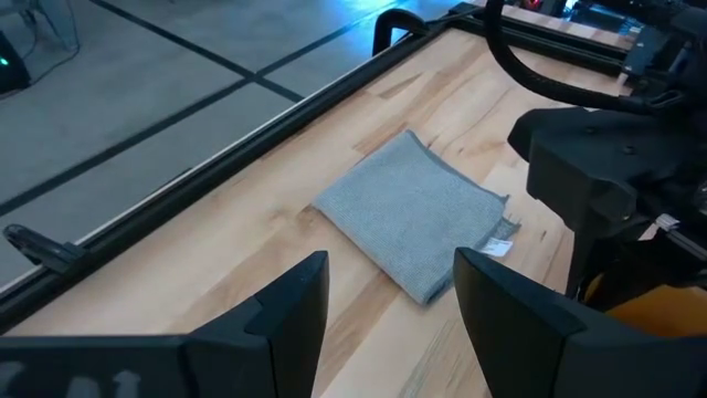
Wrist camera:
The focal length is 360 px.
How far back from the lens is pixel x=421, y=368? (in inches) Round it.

11 inches

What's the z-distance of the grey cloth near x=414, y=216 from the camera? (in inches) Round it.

14 inches

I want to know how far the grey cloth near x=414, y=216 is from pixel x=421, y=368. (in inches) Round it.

6 inches

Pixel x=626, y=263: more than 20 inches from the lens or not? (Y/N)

N

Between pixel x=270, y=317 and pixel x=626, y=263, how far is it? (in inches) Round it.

8 inches

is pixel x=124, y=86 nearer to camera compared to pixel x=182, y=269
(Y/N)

N

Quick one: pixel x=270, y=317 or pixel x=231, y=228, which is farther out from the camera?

pixel x=231, y=228

